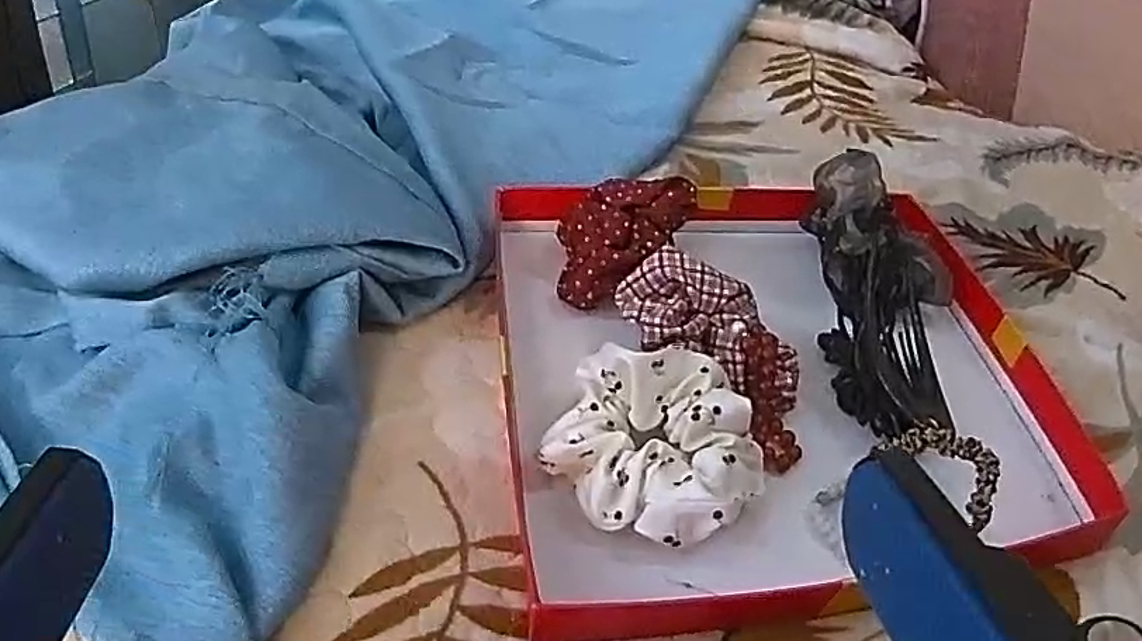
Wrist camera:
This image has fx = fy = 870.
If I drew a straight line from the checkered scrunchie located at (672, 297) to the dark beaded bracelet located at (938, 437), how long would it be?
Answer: approx. 13.6 cm
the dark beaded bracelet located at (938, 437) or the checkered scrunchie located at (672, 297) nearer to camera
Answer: the dark beaded bracelet
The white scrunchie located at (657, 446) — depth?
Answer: approx. 31.6 cm
